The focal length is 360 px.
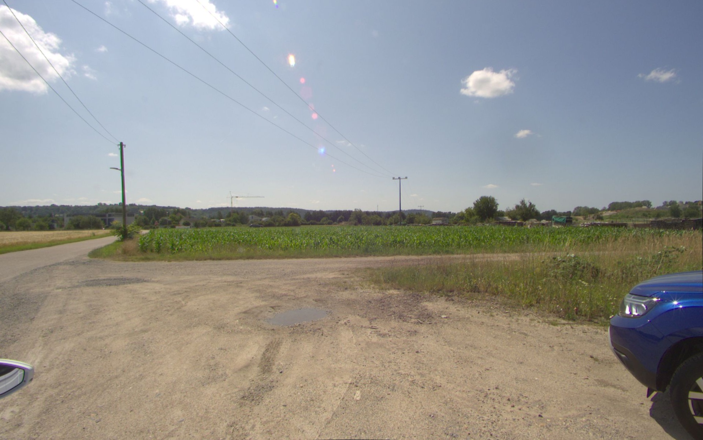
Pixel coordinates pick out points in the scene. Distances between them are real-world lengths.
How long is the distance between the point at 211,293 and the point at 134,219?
28.9 m

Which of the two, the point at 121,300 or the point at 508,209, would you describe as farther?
the point at 508,209

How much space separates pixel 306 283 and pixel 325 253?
6.35 meters

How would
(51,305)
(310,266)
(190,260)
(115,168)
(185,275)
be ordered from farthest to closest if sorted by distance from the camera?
(115,168) > (190,260) > (310,266) > (185,275) > (51,305)

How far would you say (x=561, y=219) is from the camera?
6112 centimetres

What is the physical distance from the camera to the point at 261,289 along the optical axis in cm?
835

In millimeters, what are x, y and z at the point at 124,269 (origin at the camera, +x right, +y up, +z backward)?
(-7619, -1383, -12056)

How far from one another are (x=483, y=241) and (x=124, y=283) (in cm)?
1620

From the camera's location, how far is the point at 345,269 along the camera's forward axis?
12.0 m

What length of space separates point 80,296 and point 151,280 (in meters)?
2.31

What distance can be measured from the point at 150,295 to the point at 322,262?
6.75 meters

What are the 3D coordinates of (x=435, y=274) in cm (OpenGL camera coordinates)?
(199, -108, -855)

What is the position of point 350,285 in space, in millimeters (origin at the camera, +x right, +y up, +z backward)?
(-46, -1393, -8805)

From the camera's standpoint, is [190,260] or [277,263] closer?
[277,263]

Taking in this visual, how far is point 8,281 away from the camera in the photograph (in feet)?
31.1

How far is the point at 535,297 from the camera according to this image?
21.4ft

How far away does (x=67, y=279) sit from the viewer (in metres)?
9.98

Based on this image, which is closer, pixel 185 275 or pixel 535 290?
pixel 535 290

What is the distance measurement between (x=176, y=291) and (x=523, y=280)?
25.3ft

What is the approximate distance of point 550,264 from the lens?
26.6ft

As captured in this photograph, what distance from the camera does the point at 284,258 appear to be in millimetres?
14826

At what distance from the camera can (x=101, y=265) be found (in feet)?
43.7

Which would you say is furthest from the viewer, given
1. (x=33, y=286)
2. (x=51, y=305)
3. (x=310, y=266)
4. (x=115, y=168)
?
(x=115, y=168)
